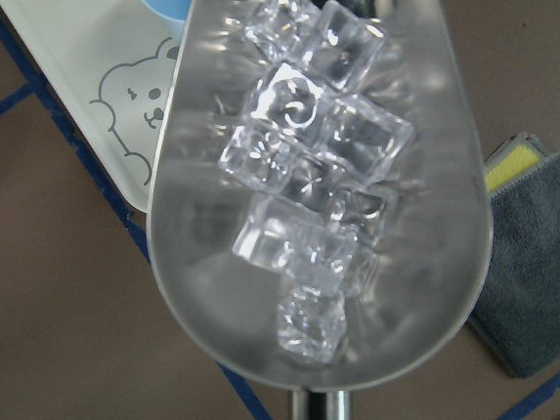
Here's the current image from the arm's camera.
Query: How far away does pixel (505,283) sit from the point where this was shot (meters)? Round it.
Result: 0.30 meters
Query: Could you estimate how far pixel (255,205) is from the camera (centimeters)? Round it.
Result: 15 centimeters
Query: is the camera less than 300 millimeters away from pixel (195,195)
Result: yes
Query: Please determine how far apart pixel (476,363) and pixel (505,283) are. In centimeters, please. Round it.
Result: 6 centimeters
